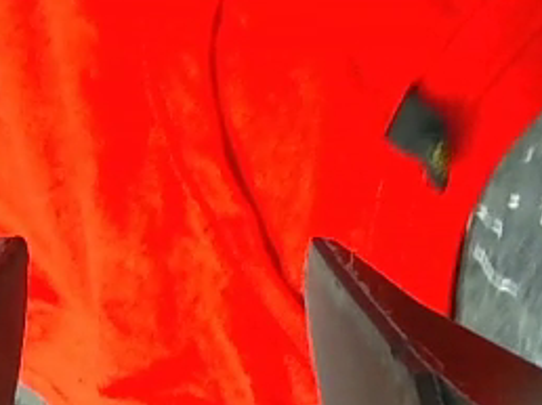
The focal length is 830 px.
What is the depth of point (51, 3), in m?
0.24
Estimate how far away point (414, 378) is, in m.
0.08
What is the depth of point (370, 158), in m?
0.19
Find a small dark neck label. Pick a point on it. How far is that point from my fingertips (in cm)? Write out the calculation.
Where the fingertips would meet: pixel (164, 252), depth: about 14.9 cm
Small dark neck label: pixel (419, 129), depth: about 17.1 cm
Ahead = object depth - fingertip depth = 17.1 - 14.9 = 2.2 cm
Right of the fingertips: about 5.3 cm
Down from the fingertips: about -2.3 cm
Total distance = sqrt(ahead^2 + right^2 + down^2) = sqrt(2.2^2 + 5.3^2 + (-2.3)^2) = 6.2 cm
